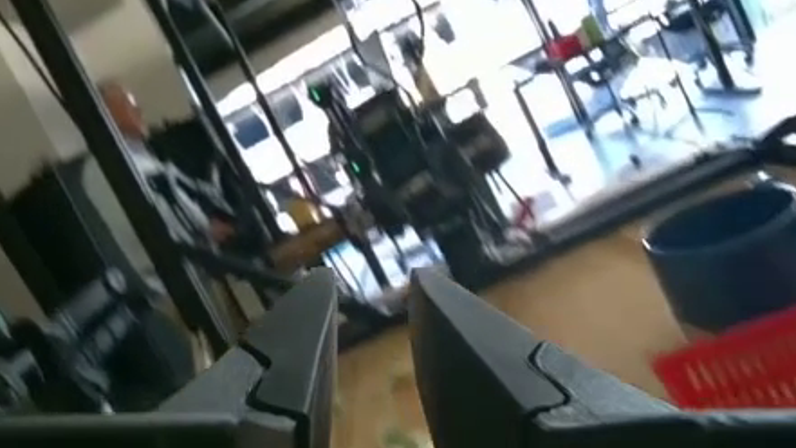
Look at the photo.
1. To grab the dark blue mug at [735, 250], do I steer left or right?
right
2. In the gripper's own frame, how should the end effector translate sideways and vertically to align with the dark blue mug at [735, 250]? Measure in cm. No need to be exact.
25 right, 11 down
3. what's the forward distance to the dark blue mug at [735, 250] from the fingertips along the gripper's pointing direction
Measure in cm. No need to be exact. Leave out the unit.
25
